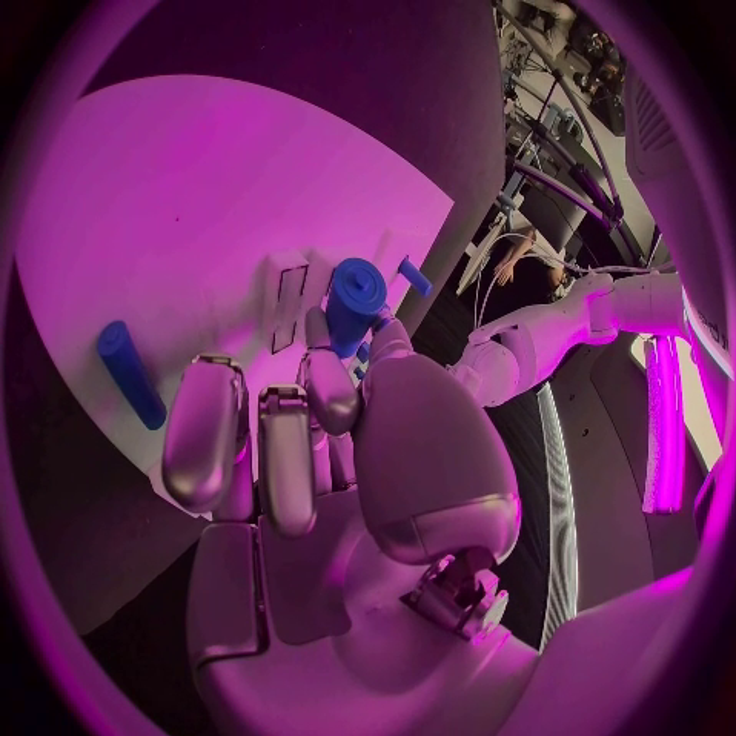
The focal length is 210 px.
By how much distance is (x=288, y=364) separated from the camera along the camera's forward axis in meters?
0.179

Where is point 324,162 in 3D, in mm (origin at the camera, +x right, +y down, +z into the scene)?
(-21, -83, 83)

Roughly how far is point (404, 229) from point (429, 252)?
0.141m

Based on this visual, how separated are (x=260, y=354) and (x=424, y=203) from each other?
200mm

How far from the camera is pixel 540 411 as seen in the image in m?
2.280

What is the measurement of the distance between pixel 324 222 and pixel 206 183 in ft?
0.236

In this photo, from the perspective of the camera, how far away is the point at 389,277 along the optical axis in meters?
0.221

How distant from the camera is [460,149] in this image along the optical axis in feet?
0.569

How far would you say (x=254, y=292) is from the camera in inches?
4.00

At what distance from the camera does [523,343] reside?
308mm

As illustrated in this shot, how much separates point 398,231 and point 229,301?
0.530ft

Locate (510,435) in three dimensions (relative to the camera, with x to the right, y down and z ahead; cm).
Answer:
(129.9, 49.1, 158.3)

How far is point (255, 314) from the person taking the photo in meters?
0.112

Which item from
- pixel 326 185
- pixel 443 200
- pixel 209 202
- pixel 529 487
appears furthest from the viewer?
pixel 529 487

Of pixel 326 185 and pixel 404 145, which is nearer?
pixel 326 185

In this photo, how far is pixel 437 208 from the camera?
223mm

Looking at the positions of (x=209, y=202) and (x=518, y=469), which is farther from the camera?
(x=518, y=469)

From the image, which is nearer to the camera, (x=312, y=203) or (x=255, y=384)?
(x=312, y=203)

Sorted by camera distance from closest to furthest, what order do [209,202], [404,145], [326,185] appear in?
[209,202] < [326,185] < [404,145]

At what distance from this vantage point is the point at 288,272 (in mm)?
98

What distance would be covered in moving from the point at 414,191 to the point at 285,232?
5.20 inches

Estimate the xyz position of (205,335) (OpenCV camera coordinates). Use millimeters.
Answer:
(-86, -14, 88)
